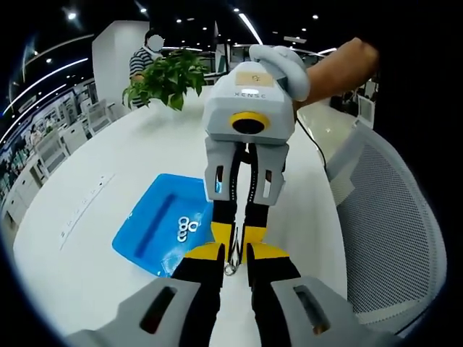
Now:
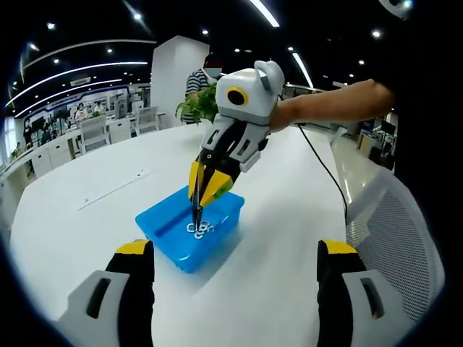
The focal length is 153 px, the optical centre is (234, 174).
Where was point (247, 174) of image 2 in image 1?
hidden
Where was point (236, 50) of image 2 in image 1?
[178, 20]
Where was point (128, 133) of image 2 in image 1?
[83, 136]
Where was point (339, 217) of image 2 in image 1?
[322, 177]
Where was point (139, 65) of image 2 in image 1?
[80, 63]
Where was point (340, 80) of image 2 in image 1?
[291, 35]
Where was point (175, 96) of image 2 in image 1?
[120, 84]
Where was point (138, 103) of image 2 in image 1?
[86, 101]
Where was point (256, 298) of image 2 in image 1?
hidden
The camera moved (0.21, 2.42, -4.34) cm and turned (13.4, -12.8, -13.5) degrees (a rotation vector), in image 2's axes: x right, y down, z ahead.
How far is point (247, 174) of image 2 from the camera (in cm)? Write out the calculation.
In image 1: hidden, so can't triangulate
Depth by eye ≈ 48.8 cm
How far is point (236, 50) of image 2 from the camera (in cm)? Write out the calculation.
In image 1: (178, 20)
Lens distortion: too large to triangulate
Depth by eye ≈ 332.8 cm
